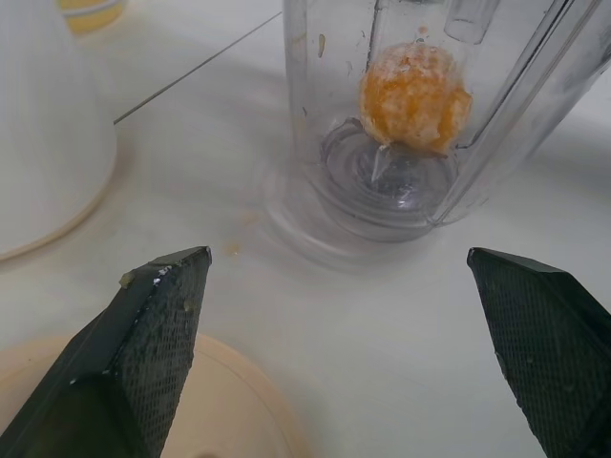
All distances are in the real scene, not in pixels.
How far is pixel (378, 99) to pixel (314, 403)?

Best guess: 140 millimeters.

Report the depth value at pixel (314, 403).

Looks like 150 millimeters.

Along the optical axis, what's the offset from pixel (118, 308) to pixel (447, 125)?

Around 116 millimeters deeper.

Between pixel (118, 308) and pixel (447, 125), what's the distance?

Straight line: 166 millimeters.

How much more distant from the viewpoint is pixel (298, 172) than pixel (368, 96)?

By about 54 millimeters.

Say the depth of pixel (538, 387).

The depth is 73 millimeters.

